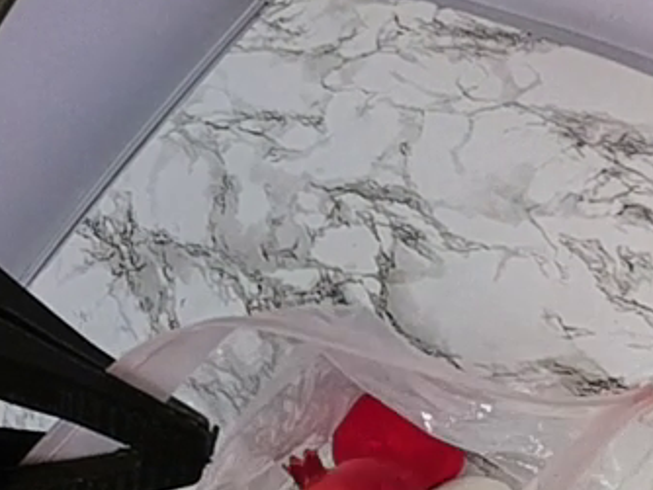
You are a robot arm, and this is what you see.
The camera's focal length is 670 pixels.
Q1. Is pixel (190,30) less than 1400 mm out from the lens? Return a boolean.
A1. True

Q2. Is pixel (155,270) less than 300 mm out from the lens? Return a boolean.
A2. False

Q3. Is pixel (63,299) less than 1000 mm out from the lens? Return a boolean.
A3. True

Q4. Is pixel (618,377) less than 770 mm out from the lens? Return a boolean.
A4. True

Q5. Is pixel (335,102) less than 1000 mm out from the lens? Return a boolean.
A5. True

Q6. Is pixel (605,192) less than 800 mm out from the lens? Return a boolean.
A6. True

